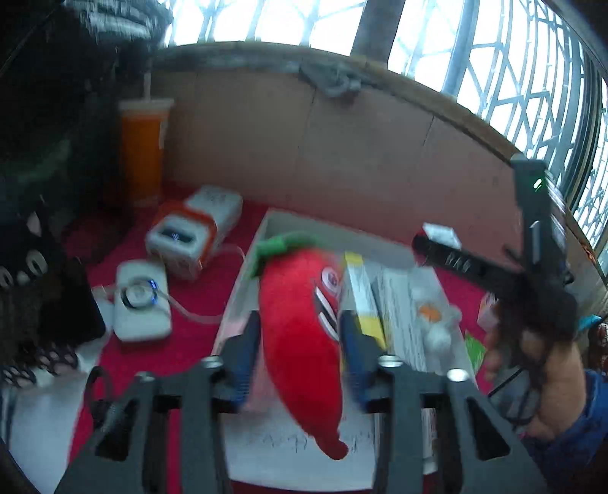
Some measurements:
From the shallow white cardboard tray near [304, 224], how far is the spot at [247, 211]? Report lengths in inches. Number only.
4.4
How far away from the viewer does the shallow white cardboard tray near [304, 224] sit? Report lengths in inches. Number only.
13.0
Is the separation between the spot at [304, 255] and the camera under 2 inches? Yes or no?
no
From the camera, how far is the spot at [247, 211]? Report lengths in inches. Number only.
15.0
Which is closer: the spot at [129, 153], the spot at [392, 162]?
spot at [129, 153]
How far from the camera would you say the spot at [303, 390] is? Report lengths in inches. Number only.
3.0
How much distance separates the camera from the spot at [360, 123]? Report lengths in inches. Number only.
12.6
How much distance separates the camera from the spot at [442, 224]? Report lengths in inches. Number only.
16.4
